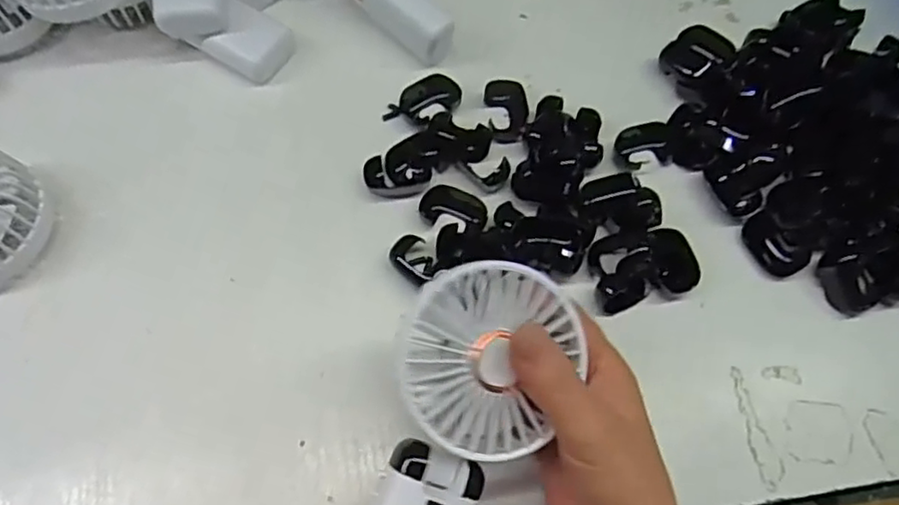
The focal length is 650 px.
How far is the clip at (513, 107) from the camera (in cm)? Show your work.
Edge pixels: (501, 79), (513, 142)
Physical span ≈ 4.4 cm
Apparent span = √((513 - 501)² + (142 - 79)²) = 64 px
Depth = focal length · physical span / apparent span = 650 · 4.4 / 64 = 44.7 cm
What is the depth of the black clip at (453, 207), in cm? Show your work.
Edge pixels: (418, 203), (487, 210)
Physical span ≈ 4.4 cm
Apparent span = √((487 - 418)² + (210 - 203)²) = 69 px
Depth = focal length · physical span / apparent span = 650 · 4.4 / 69 = 41.4 cm
